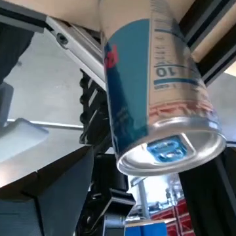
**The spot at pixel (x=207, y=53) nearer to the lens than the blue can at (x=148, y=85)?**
no

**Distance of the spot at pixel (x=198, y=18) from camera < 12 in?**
yes

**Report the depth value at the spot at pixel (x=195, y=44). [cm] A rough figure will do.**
19 cm

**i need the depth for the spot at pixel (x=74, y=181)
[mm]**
85 mm

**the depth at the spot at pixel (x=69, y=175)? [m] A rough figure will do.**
0.08 m

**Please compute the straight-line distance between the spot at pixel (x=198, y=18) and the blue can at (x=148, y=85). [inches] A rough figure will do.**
4 in

